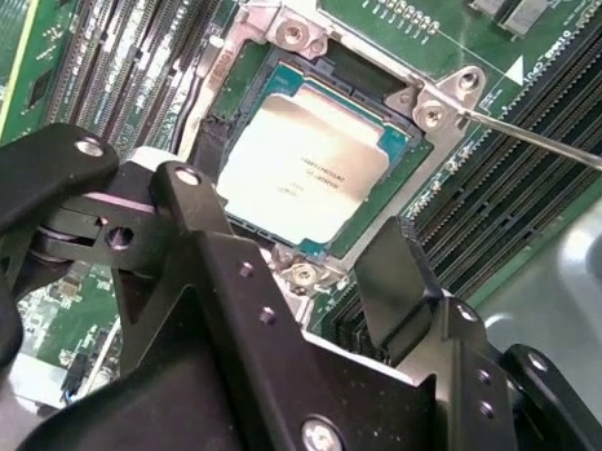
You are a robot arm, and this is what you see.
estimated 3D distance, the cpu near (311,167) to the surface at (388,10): 0.047 m.
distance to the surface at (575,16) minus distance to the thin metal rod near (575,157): 0.030 m.
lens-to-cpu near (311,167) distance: 0.154 m.
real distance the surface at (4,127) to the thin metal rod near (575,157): 0.131 m.
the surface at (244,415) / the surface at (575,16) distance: 0.135 m.
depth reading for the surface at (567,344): 0.163 m.
